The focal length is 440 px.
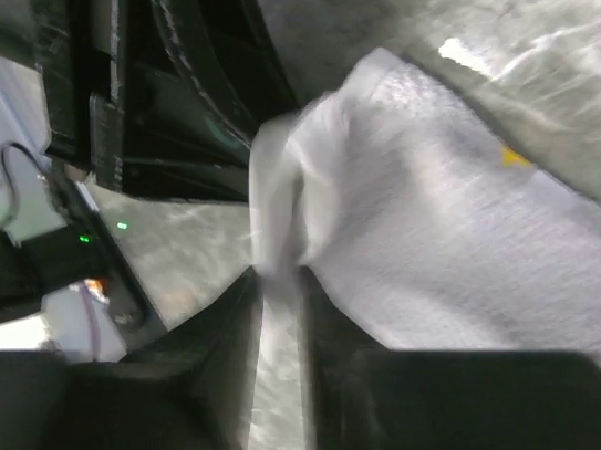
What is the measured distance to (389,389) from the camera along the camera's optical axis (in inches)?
1.27

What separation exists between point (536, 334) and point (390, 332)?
0.059 metres

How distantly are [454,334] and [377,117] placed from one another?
0.090 metres

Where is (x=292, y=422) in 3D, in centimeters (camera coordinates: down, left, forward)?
(14.4, 0.6, 31.5)

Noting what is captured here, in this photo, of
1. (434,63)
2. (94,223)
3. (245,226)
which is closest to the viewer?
(434,63)

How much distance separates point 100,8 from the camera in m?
0.118

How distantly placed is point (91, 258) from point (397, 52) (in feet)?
1.254

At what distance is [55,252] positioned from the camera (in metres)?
0.416

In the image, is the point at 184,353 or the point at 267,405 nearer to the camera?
the point at 184,353

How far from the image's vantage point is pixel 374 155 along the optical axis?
0.535 feet

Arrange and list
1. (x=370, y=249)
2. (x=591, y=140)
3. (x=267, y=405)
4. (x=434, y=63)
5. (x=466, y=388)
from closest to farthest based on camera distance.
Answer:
1. (x=466, y=388)
2. (x=591, y=140)
3. (x=434, y=63)
4. (x=370, y=249)
5. (x=267, y=405)

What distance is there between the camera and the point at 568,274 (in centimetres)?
14.2

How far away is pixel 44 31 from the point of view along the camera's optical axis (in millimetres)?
118

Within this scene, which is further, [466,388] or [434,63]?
[434,63]

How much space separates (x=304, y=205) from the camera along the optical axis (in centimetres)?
16.9

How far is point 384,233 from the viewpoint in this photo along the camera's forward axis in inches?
6.97

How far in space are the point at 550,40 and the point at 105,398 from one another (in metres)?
0.150

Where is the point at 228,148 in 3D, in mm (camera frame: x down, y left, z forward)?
(-29, 27, 164)

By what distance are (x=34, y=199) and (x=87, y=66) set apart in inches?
21.17

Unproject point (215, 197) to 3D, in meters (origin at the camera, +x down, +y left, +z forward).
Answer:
(-0.012, 0.036, 0.183)

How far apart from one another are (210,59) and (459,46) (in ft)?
0.279

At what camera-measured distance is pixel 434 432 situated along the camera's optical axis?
0.100 feet

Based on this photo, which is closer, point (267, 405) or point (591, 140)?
point (591, 140)
